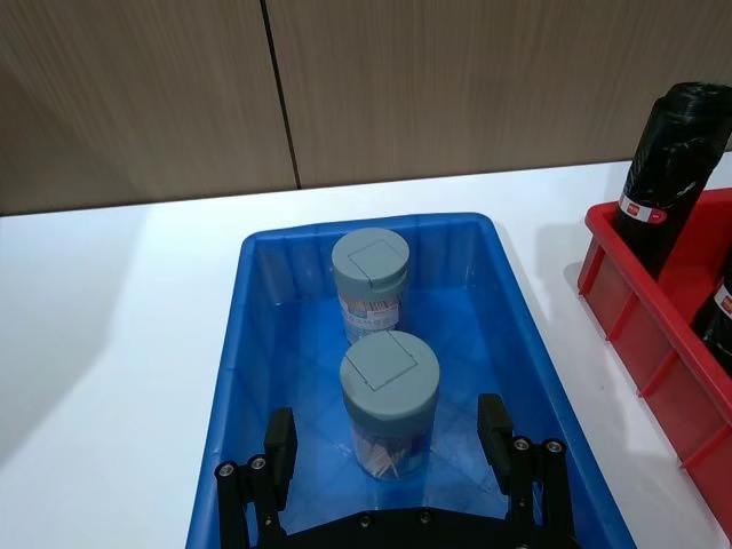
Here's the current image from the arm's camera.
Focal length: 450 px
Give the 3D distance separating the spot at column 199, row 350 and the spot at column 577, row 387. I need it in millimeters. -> Looks like 266 mm.
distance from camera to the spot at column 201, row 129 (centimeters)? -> The depth is 42.3 cm.
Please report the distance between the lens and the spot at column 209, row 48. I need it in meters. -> It's roughly 0.377 m from the lens.
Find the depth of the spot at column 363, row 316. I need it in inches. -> 10.9 in.
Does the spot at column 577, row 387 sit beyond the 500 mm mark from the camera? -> No
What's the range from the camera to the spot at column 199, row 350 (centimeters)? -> 33.2 cm, roughly.
